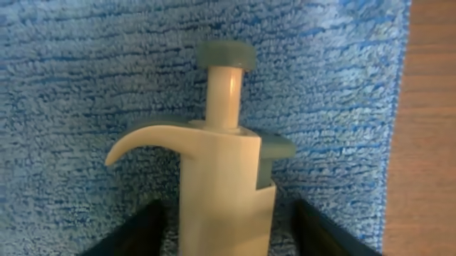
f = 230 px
**Fingertips to the pipette located at (224,192): how far? Roughly is fine.**
Approximately 34 mm

**Give the two-axis move, ignoring depth, that centers the gripper on the plunger button located at (226,55). Roughly is fine.**
1 mm to the right, then 65 mm up

